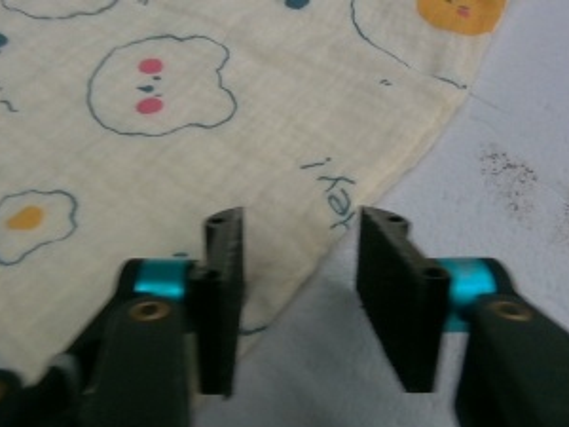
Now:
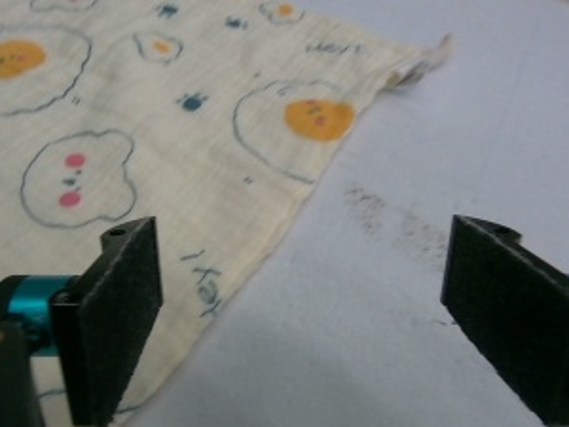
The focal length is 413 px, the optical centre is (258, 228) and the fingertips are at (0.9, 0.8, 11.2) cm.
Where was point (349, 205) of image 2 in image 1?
[488, 176]
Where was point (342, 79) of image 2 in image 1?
out of view
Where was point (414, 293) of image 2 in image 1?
out of view
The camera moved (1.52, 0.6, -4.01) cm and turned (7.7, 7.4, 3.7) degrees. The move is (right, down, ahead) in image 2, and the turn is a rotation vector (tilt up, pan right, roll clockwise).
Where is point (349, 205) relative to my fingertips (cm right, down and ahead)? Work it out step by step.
Same point in image 1: (488, 176)
Lens distortion: small
With the camera's turn undone = (488, 176) rotated by (-7.7, -7.4, -3.7) degrees = (419, 221)
Disparity in x = 419 − 349 = 70 px
Pixels from centre = 419 − 258 = 161 px
Depth = (focal length × move right − pixels from centre × move ahead) / disparity = (413 × 1.52 − 161 × (-4.01)) / 70 = (627.76 − (-645.61)) / 70 = 1273.37 / 70 = 18.2 cm
Right of the camera = (x − centre x) × depth / focal length = (349 − 258) × 18.2 / 413 = 4.0 cm
Down from the camera = (y − centre y) × depth / focal length = (205 − 228) × 18.2 / 413 = -1.0 cm
From the fingertips = (right, down, depth) − fingertips = (4.0, -1.0, 18.2) − (0.9, 0.8, 11.2) = (3.1, -1.8, 7.0) cm
Between the fingers? no
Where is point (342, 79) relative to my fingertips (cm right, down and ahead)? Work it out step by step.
Same point in image 1: out of view, so can't triangulate
Depth by eye ≈ 23.3 cm
Right of the camera = (x − centre x) × depth / focal length = (342 − 258) × 23.3 / 413 = 4.7 cm
Down from the camera = (y − centre y) × depth / focal length = (79 − 228) × 23.3 / 413 = -8.4 cm
From the fingertips = (right, down, depth) − fingertips = (4.7, -8.4, 23.3) − (0.9, 0.8, 11.2) = (3.8, -9.2, 12.1) cm
Between the fingers? no
